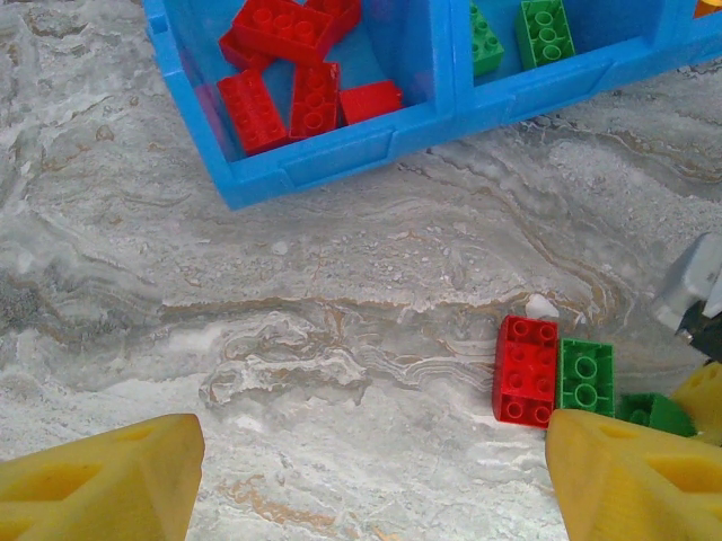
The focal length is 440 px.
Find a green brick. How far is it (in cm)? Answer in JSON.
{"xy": [543, 27], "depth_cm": 32.8}
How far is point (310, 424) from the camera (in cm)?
27.3
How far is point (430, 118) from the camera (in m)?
0.27
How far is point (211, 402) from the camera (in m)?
0.28
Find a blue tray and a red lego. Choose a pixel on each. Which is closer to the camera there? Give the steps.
Blue tray: at (410, 42), depth ≈ 26.8 cm
Red lego: at (244, 92), depth ≈ 31.2 cm
Depths: 26.8 < 31.2
Closer to the camera: blue tray
